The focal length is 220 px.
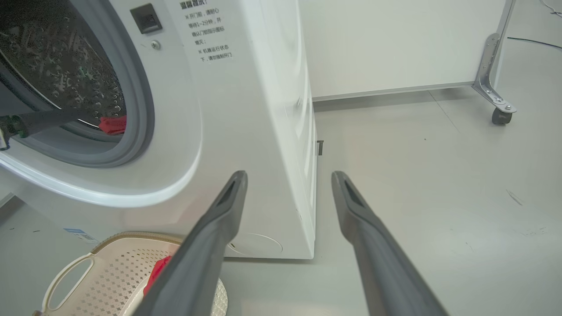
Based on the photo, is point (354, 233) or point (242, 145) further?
point (242, 145)

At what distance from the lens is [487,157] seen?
50.0 centimetres

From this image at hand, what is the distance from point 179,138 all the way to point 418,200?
470 millimetres

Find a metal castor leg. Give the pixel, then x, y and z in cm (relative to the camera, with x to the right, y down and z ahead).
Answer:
(496, 96), at (61.9, -22.7, 58.9)

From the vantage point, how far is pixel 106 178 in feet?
1.023

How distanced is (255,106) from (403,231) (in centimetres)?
37.8

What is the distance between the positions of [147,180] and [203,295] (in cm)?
29.3

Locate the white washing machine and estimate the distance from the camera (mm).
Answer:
(246, 109), 190 mm

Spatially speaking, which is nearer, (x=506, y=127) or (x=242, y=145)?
(x=242, y=145)

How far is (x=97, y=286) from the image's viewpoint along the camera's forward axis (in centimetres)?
36.6

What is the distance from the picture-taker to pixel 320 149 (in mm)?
643

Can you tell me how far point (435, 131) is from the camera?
603mm

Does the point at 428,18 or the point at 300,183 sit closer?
the point at 300,183

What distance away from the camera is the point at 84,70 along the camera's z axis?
0.439 metres

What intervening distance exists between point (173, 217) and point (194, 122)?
176 mm

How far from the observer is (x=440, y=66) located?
0.628 metres

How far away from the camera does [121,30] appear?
17.0 cm

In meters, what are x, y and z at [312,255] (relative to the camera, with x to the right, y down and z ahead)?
(0.057, 0.138, 0.377)

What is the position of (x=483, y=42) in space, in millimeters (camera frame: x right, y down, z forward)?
(571, -375, 573)
